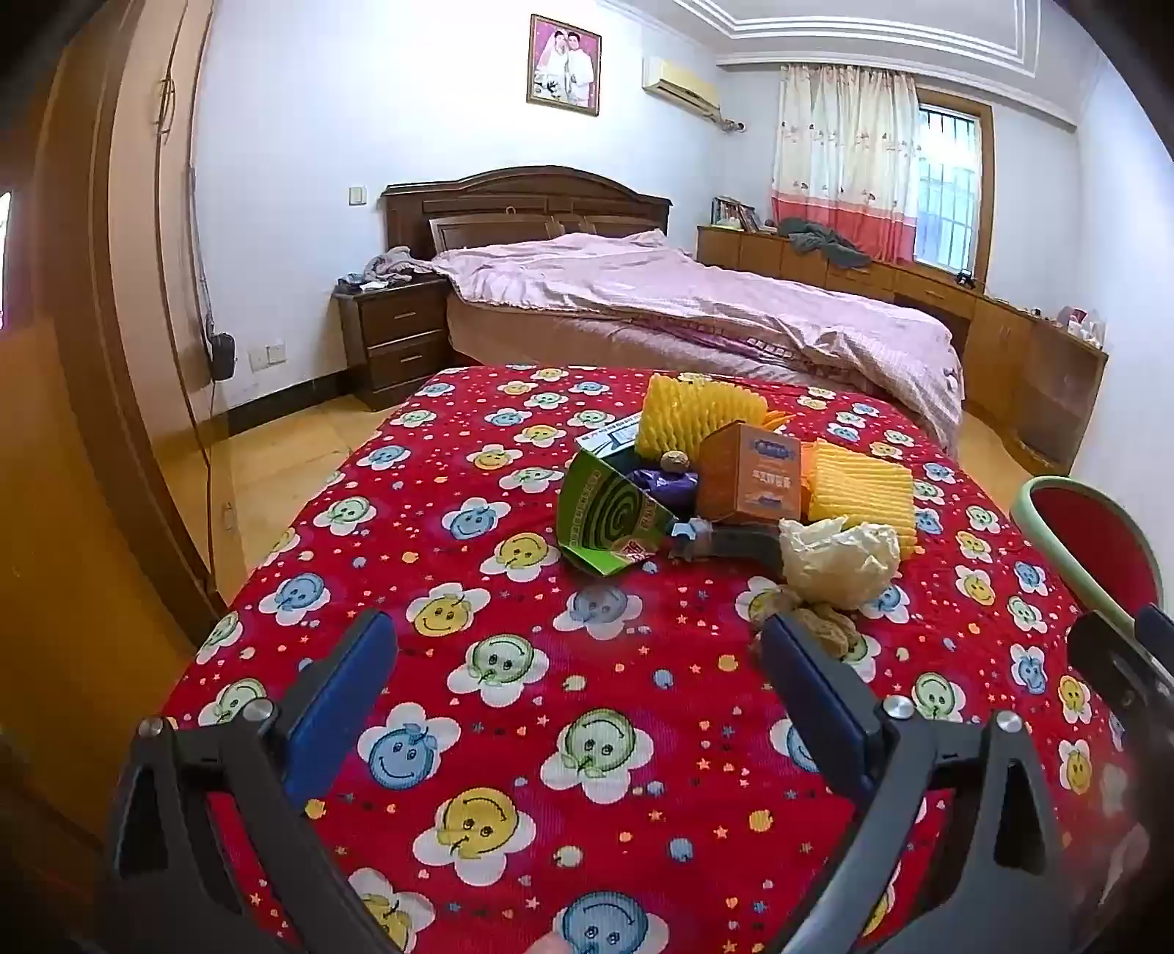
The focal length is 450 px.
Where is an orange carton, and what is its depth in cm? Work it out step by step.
Location: (748, 473)
Endpoints: (748, 424), (748, 525)
Size in pixels = 525 - 424 = 101 px
Actual size ≈ 5.2 cm
Distance = focal length · actual size / size in pixels = 450 · 5.2 / 101 = 23.2 cm
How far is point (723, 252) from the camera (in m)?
3.19
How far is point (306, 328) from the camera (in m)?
1.67
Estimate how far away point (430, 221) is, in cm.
177.7
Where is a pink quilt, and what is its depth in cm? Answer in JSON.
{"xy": [697, 301], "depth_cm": 115.8}
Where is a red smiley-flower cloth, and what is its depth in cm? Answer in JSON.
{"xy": [515, 703], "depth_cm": 16.2}
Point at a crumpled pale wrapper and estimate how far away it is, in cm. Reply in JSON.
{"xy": [837, 563], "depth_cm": 17.7}
